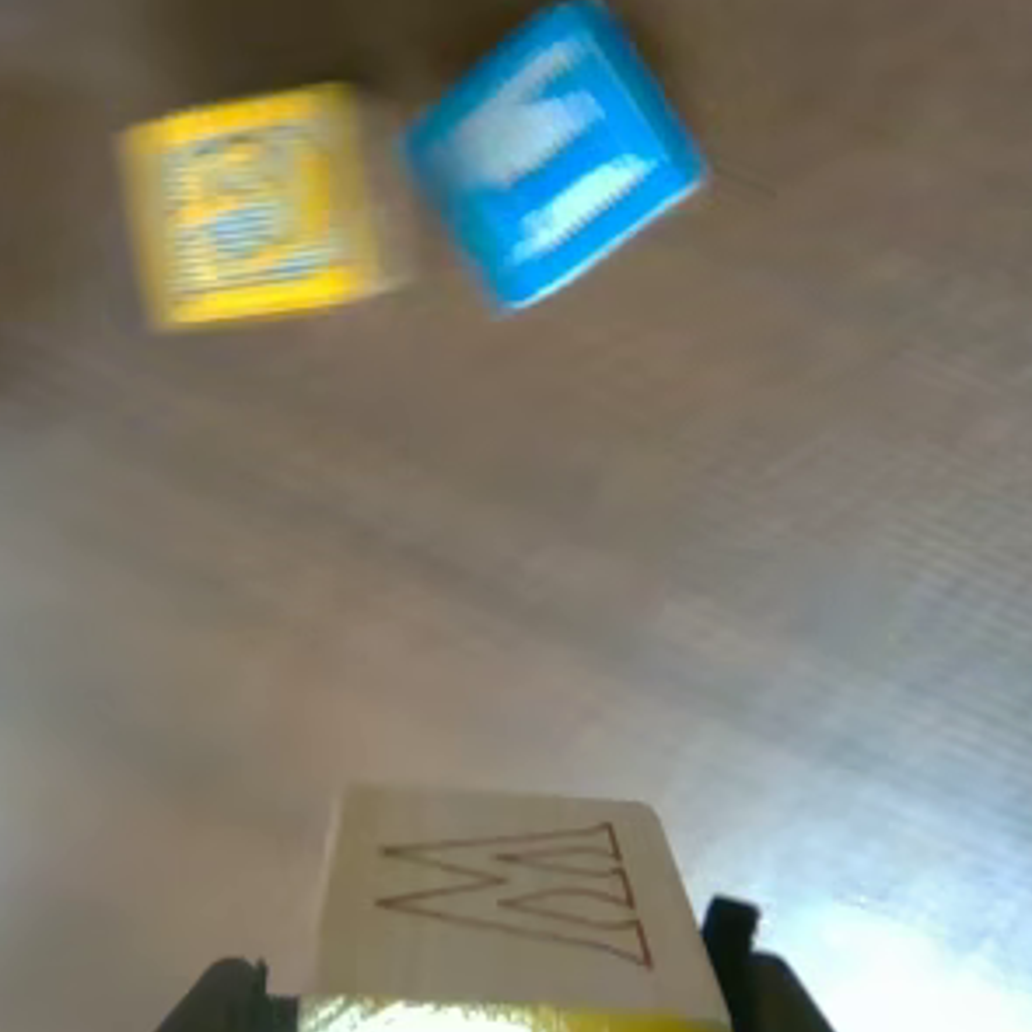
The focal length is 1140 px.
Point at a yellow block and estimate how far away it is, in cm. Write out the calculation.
Position in the image: (250, 180)
Edges: (232, 101), (271, 311)
Apparent size = √((271 − 232)² + (311 − 101)²) = 214 px
True size ≈ 3.1 cm
Distance = focal length × true size / apparent size = 1140 × 3.1 / 214 = 16.5 cm
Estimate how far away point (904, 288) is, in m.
0.19
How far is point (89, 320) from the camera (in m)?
0.22
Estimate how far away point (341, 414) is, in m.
0.21
